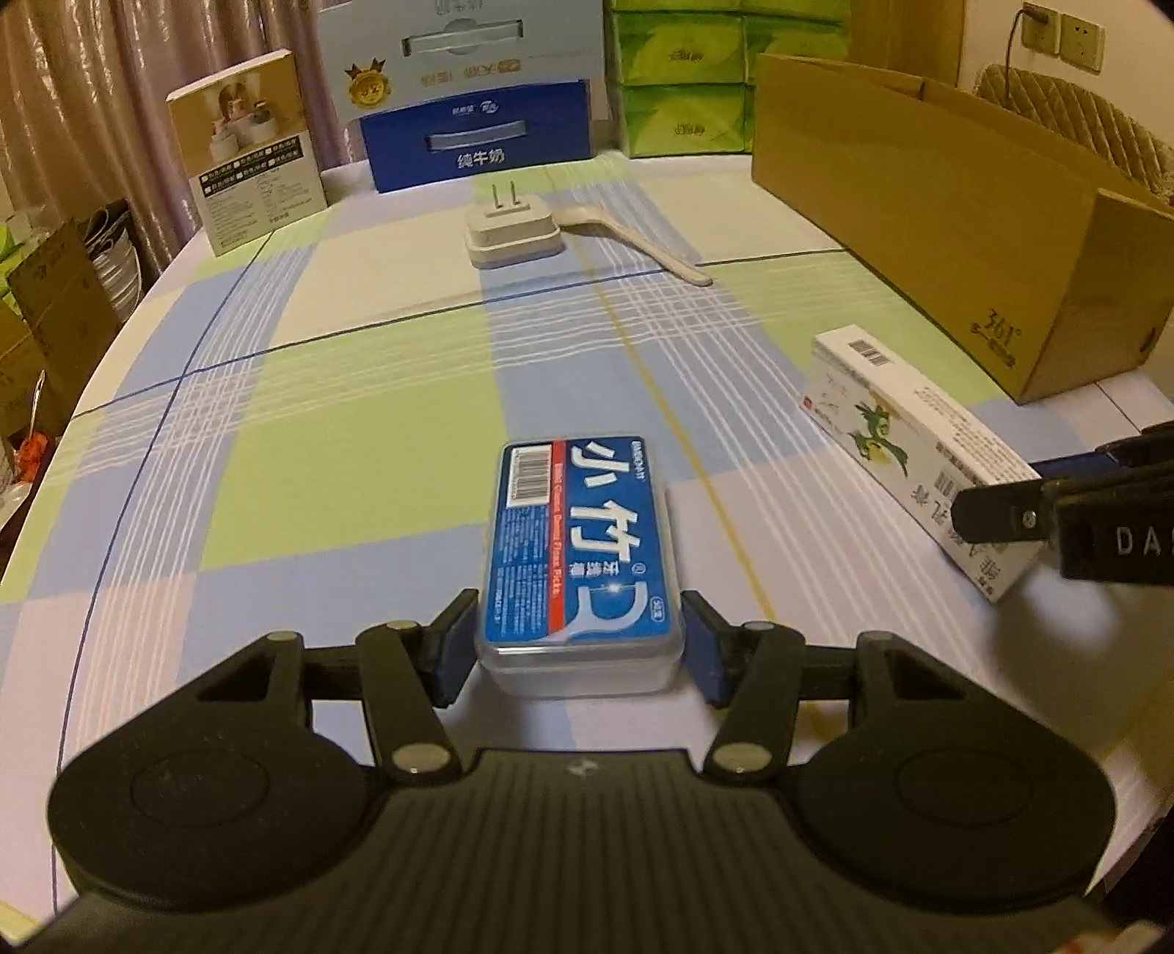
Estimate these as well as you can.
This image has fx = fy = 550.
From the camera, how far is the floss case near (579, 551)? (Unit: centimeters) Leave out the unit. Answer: 14.4
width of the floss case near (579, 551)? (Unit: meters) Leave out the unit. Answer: 0.050
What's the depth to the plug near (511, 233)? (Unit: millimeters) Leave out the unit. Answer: 333
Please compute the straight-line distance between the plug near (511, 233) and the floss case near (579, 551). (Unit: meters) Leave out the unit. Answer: 0.262
